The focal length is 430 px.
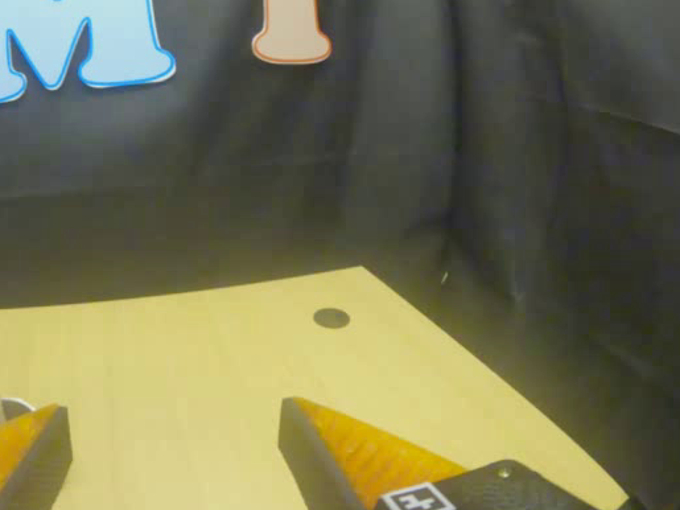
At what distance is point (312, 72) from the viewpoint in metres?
0.67

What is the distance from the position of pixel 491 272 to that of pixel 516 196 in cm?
16.5

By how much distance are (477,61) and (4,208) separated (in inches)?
35.28

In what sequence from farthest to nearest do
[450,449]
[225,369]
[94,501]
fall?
[225,369]
[450,449]
[94,501]

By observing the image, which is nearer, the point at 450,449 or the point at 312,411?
the point at 312,411

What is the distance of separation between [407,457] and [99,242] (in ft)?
2.15

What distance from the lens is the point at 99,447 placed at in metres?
0.32

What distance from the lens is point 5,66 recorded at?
45.5 cm

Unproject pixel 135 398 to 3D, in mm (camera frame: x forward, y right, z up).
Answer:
(396, -206, -182)

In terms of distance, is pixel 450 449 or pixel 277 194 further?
pixel 277 194

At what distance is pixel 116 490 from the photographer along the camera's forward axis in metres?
0.28

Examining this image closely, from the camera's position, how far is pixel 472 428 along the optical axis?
1.388 ft

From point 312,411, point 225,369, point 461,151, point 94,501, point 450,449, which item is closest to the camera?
point 312,411

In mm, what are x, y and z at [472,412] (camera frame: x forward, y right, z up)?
(447, 169, -198)

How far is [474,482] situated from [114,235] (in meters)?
0.68

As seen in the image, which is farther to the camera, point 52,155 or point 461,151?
point 461,151

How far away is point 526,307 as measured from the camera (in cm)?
73.5

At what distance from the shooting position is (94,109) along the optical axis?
540 mm

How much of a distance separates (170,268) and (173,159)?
0.22m

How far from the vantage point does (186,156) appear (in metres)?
0.63

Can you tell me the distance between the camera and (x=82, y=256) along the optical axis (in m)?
0.61

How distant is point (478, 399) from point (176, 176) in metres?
0.58

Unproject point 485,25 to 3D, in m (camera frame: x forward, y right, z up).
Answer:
(0.664, 0.323, 0.452)
